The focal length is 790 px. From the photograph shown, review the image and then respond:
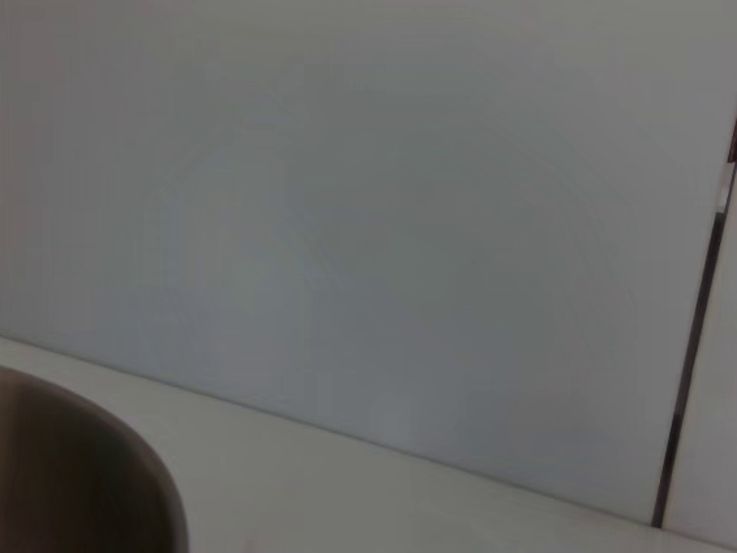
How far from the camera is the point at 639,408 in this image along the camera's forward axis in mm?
339

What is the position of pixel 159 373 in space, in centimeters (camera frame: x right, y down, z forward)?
(-11.6, 5.4, 44.5)

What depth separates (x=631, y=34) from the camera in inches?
12.38

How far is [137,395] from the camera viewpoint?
1.396 feet

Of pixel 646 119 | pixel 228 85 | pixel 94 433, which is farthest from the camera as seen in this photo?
pixel 228 85

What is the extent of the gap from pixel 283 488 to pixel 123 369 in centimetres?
15.4

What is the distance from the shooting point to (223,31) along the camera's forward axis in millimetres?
395

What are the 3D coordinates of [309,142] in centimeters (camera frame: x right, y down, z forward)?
(-2.8, -6.5, 38.4)

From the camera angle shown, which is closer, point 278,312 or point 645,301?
point 645,301

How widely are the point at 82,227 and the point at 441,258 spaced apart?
215 millimetres

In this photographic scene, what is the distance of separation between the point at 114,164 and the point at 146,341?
0.322 feet

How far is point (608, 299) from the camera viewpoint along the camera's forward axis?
33.6 cm

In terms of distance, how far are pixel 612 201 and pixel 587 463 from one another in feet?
0.386

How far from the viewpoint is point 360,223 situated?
379 millimetres

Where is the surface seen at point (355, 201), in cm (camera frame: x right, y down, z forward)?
(-0.6, -3.6, 37.9)

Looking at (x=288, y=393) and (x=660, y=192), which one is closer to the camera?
(x=660, y=192)

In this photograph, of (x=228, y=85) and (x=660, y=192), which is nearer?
(x=660, y=192)

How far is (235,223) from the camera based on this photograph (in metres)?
0.409

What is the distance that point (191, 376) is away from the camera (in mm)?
436

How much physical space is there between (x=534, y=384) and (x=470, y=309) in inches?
1.74

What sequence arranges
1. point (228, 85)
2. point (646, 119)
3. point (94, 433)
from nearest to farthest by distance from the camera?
point (94, 433), point (646, 119), point (228, 85)

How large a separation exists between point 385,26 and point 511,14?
59mm

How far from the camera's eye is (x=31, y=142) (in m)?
0.460
